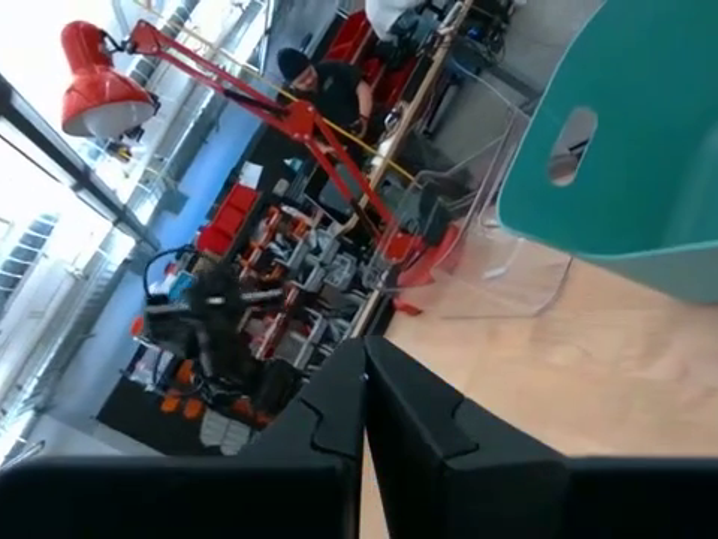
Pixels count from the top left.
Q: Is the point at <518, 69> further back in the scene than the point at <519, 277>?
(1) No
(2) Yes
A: 2
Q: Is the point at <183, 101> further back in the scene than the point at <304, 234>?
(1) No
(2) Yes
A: 2
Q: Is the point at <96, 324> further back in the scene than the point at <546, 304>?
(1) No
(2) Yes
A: 2
